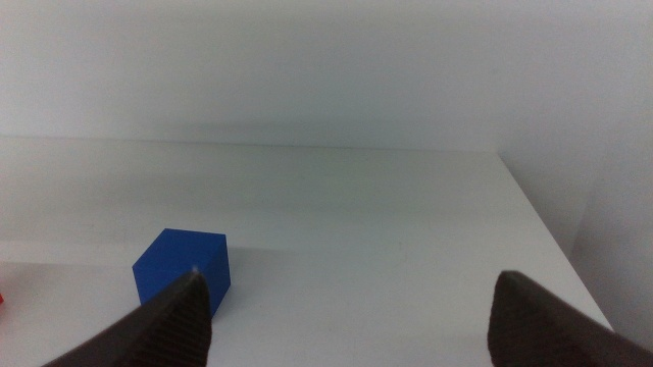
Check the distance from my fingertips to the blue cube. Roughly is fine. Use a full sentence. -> The blue cube lies roughly 10 inches from the fingertips.
